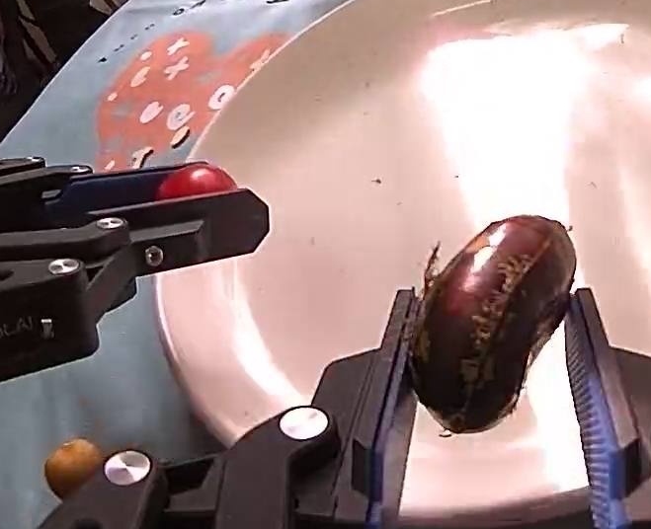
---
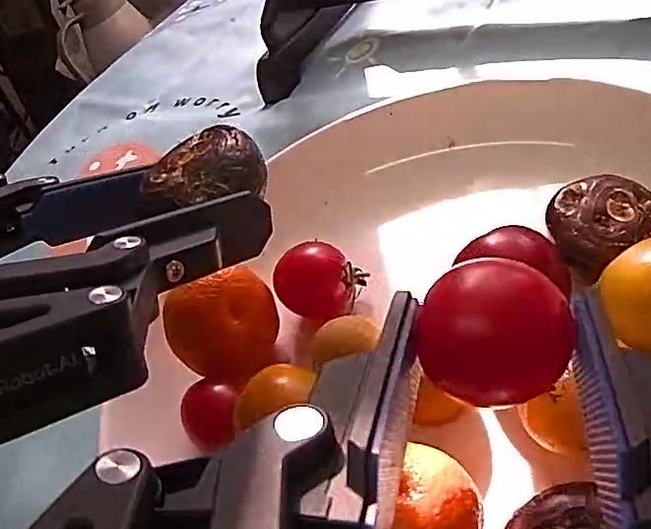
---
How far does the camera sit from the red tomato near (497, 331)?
10.5 cm.
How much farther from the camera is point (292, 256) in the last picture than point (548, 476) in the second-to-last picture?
10.4 cm.
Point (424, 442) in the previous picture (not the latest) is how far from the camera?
16.4 cm.
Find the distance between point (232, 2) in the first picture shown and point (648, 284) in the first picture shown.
37.0 cm.
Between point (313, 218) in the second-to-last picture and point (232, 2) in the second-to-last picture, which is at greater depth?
Point (232, 2) in the second-to-last picture.
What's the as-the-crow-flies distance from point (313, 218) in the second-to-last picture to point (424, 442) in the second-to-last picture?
11.0 cm.
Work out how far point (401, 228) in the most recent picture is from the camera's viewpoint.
25.6 cm.
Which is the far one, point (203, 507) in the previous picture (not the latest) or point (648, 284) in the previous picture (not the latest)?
Point (648, 284) in the previous picture (not the latest).
